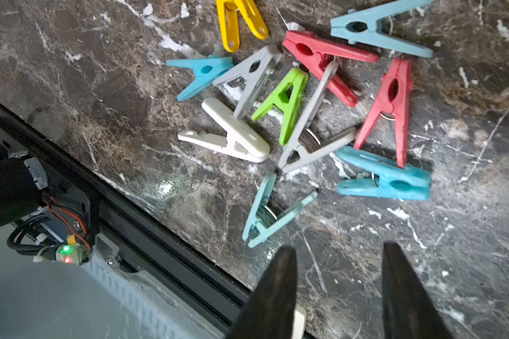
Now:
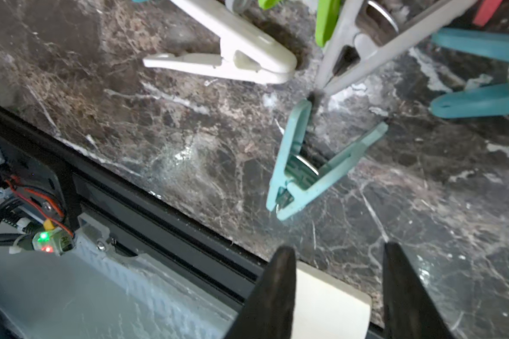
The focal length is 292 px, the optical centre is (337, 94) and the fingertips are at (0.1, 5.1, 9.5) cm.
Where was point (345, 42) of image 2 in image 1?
[293, 148]
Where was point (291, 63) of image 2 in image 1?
[266, 151]
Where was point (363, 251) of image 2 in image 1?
[302, 274]
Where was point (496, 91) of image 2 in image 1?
[365, 182]
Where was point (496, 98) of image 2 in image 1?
[364, 187]
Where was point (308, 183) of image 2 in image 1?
[269, 224]
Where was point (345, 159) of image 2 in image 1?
[292, 210]
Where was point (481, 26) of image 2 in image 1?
[358, 148]
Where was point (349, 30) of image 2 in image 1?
[295, 142]
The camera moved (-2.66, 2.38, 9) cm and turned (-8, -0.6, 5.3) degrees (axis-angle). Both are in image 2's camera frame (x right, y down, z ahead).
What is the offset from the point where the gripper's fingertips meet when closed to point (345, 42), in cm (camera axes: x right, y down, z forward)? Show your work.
Same point in image 1: (293, 148)
Lens distortion: small, but non-square pixels can throw off triangulation
Depth by eye ≈ 9.5 cm
Right of the camera = (x - centre x) × depth / focal length = (345 - 337) × 9.5 / 292 = 0.3 cm
Down from the camera = (y - centre y) × depth / focal length = (42 - 94) × 9.5 / 292 = -1.7 cm
From the fingertips = (right, down, depth) - fingertips = (0.3, -1.7, 9.5) - (0.1, 5.1, 9.5) = (0.2, -6.8, 0.0) cm
Between the fingers? no
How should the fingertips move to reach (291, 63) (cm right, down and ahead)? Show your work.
Same point in image 1: (266, 151)
Lens distortion: small, but non-square pixels can throw off triangulation
Depth by eye ≈ 11.4 cm
Right of the camera = (x - centre x) × depth / focal length = (291 - 337) × 11.4 / 292 = -1.8 cm
Down from the camera = (y - centre y) × depth / focal length = (63 - 94) × 11.4 / 292 = -1.2 cm
From the fingertips = (right, down, depth) - fingertips = (-1.8, -1.2, 11.4) - (0.1, 5.1, 9.5) = (-1.9, -6.3, 1.9) cm
Between the fingers? no
